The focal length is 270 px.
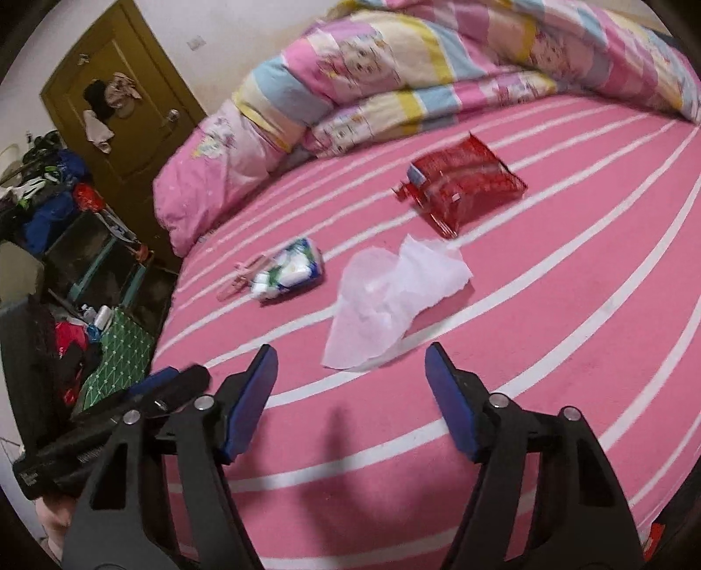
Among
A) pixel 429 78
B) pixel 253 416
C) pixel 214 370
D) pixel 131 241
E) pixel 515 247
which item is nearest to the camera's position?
pixel 253 416

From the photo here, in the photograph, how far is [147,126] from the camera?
3.406ft

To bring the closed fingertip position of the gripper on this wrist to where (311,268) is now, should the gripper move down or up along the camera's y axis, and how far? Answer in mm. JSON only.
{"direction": "up", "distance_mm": 49}

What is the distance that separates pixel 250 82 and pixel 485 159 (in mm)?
456

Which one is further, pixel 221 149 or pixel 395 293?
pixel 221 149

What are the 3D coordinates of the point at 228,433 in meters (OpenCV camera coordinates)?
(-0.037, 0.046, 0.066)

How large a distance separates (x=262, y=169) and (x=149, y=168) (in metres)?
1.36

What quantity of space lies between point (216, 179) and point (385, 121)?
34.0 centimetres

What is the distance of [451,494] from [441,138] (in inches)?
17.43

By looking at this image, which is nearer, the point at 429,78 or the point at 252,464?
the point at 252,464

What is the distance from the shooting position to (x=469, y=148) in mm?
247

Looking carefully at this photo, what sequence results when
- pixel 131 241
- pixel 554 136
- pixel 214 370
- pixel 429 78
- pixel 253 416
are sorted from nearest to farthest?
1. pixel 253 416
2. pixel 214 370
3. pixel 554 136
4. pixel 429 78
5. pixel 131 241

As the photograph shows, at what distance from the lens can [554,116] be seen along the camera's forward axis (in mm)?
303

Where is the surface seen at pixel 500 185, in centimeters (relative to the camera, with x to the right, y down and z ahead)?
(14.2, -9.2, 21.8)

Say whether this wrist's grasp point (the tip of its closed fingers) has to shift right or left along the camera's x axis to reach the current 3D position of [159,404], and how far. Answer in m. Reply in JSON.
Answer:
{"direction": "left", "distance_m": 0.097}

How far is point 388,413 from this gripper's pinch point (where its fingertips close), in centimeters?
5.6

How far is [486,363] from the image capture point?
14.8 cm

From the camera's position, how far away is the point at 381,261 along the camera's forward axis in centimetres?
23.6

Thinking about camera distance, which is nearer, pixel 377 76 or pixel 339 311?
pixel 339 311

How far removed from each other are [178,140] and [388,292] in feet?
5.40

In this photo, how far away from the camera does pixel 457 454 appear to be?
0.390 ft

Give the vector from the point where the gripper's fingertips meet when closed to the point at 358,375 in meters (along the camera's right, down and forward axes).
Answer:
(0.003, 0.029, 0.052)

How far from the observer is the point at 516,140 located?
295 mm

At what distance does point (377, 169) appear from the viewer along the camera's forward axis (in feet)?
1.23

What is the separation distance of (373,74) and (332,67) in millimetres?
71

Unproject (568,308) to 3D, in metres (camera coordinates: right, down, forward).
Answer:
(0.148, 0.018, 0.140)

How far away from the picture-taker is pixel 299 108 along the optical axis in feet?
1.34
